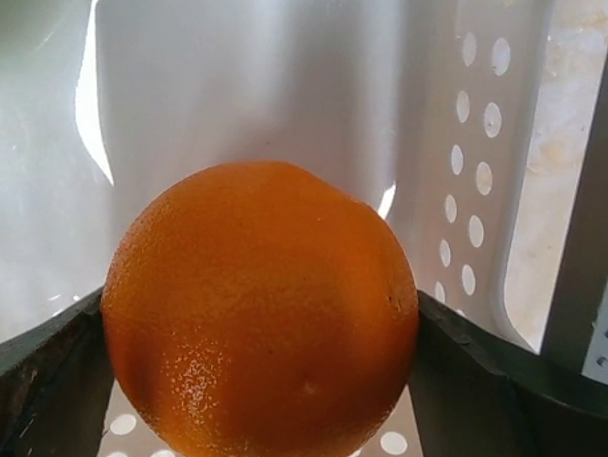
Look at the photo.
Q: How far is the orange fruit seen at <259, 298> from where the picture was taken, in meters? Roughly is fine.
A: Roughly 0.10 meters.
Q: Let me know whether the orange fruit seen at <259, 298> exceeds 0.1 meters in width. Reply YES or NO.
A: NO
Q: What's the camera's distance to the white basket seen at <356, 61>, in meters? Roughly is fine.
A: It's about 0.15 meters away.
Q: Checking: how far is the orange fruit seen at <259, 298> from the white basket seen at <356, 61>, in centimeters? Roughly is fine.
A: Roughly 8 centimeters in a straight line.
